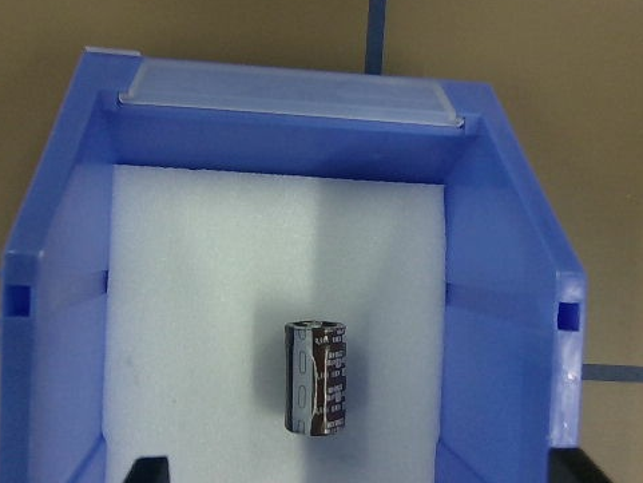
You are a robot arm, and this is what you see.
Input: Measure the spot at <18, 388> to the spot at <321, 388>, straight line. Give it in m.
Output: ~0.142 m
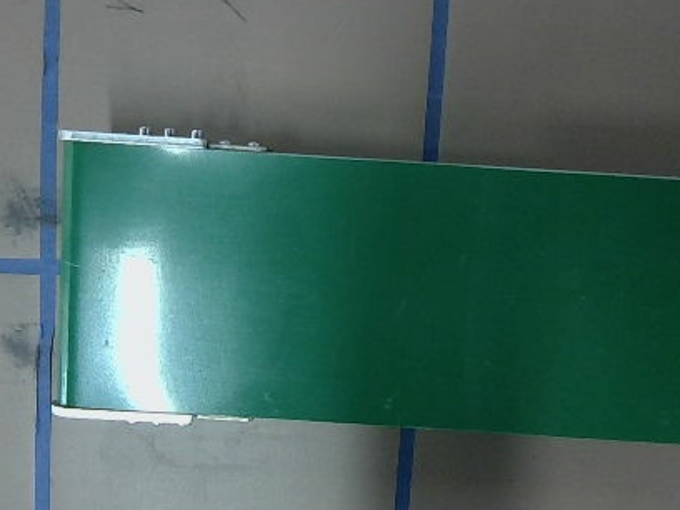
Input: Measure the spot at <382, 292> to the spot at <132, 100>, straight line. Give it in m.
Output: ~0.203 m
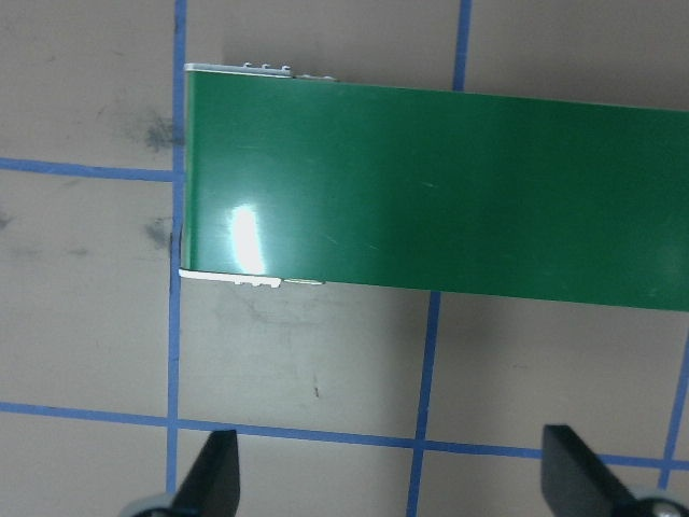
Input: Measure the spot at <193, 422> to the spot at <364, 233>, straight line. Give it in m.
Output: ~0.264 m
